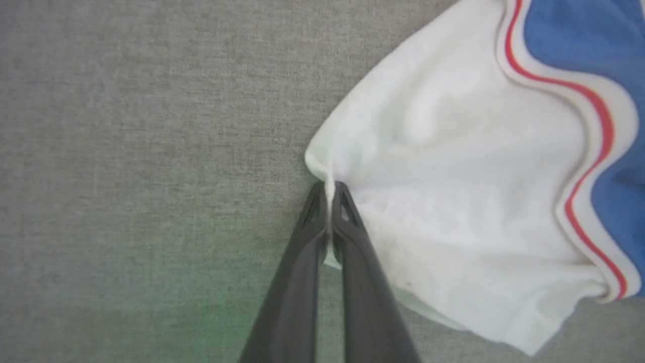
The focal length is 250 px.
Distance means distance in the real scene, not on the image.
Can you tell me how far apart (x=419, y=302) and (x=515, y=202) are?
2.37 inches

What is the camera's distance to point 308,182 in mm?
93

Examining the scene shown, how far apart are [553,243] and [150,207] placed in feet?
0.549

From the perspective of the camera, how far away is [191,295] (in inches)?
3.51

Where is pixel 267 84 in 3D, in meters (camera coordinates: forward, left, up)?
(0.092, 0.020, 0.033)

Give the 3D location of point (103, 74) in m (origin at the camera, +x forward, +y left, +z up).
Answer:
(0.087, 0.080, 0.036)

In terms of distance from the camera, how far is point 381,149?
9.8cm

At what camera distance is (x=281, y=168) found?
0.301ft

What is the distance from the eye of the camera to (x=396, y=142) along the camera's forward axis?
9.8cm

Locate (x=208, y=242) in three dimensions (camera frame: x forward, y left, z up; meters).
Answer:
(0.090, 0.042, -0.026)

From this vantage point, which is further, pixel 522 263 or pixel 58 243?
pixel 522 263

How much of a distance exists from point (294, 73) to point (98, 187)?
0.271 ft

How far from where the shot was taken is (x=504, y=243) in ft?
0.345

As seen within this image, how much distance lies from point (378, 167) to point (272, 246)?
0.051m

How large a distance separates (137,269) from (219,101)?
6.8cm

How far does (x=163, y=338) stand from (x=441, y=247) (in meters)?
0.114

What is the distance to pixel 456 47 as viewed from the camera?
101 mm

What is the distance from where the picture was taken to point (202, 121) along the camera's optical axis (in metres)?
0.089

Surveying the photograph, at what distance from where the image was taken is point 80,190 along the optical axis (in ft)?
0.278
